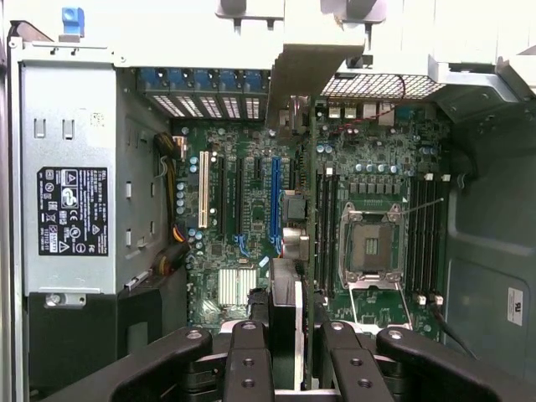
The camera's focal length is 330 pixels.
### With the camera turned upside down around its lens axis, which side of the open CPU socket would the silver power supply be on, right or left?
Right

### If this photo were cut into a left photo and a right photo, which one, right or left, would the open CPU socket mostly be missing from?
Left

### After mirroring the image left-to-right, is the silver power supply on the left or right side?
Right

